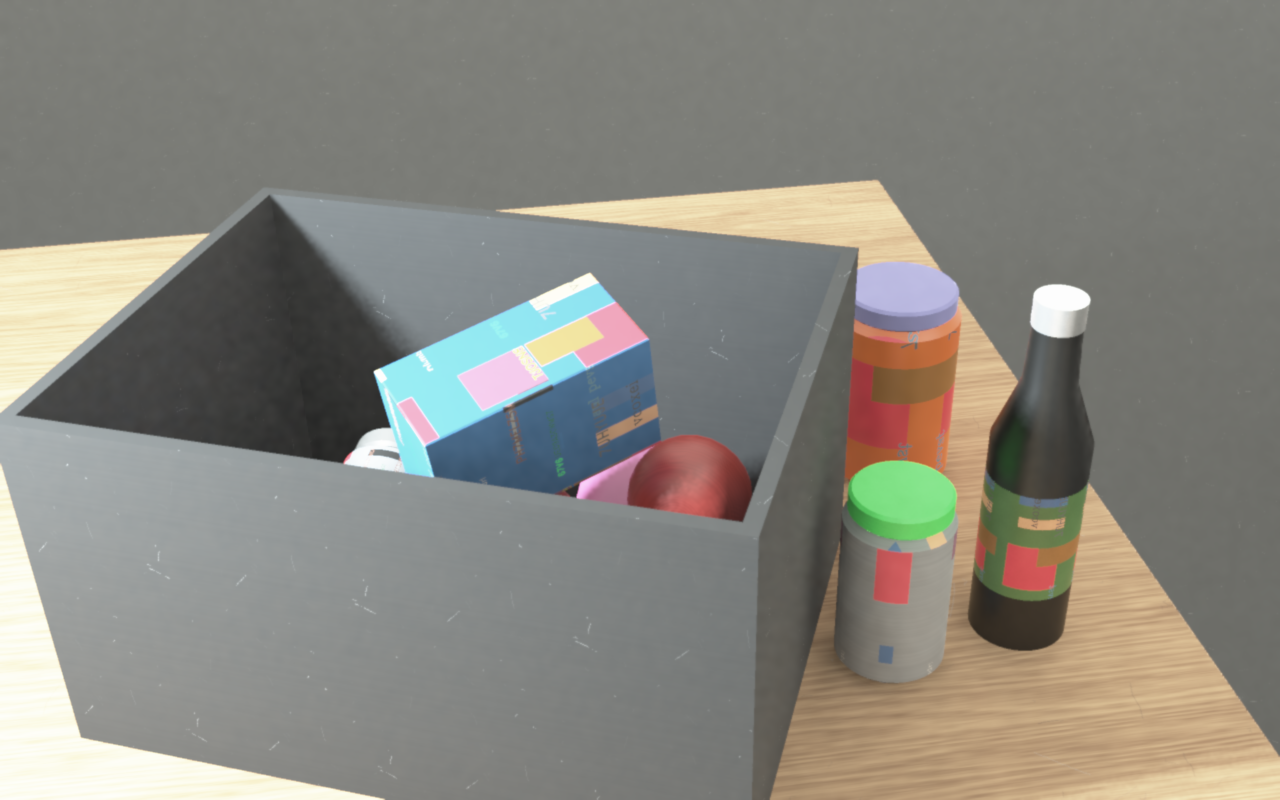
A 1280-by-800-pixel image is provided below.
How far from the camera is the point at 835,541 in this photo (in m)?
1.011

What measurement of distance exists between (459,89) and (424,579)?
3330 mm

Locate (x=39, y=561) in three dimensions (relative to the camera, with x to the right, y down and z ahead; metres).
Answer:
(-0.324, 0.087, 0.821)

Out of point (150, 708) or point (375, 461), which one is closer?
point (150, 708)

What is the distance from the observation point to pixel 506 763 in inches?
31.67

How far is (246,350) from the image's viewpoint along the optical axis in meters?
1.007

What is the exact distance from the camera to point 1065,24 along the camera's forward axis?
14.053 ft

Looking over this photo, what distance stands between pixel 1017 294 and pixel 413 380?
2321 millimetres

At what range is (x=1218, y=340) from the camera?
276.6cm

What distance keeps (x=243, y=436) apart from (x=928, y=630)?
0.465 m

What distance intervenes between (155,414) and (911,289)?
19.62 inches

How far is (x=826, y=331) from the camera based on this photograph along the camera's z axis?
0.839 m

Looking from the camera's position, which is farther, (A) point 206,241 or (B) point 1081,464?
(A) point 206,241

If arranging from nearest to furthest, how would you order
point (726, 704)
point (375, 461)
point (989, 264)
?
point (726, 704)
point (375, 461)
point (989, 264)

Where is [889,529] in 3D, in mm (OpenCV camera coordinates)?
(140, 73, 856)

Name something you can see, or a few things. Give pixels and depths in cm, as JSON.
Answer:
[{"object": "bottle", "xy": [1035, 485], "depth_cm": 87.6}, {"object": "jar", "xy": [895, 571], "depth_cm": 86.6}]

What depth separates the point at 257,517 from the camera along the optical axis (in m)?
0.760

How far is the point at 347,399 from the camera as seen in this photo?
108.5 centimetres
